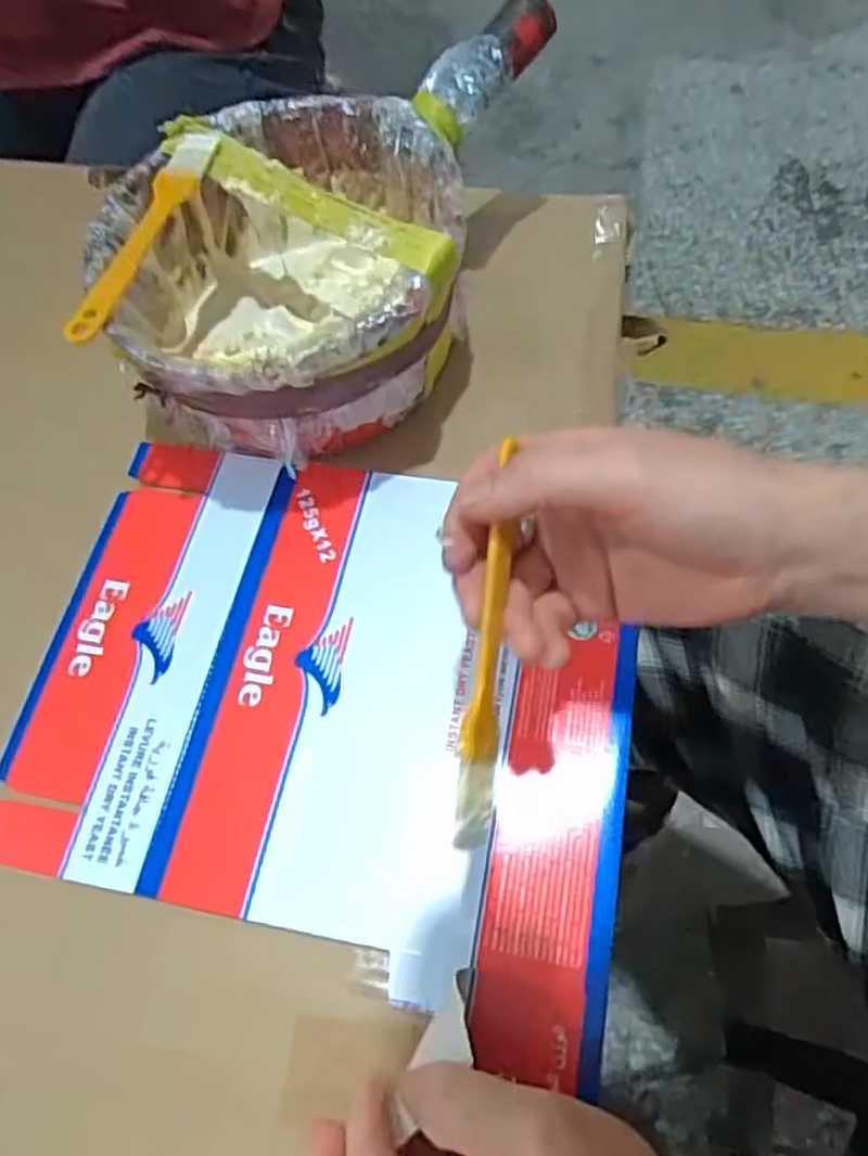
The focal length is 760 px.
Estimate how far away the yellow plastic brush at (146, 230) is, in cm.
37.6
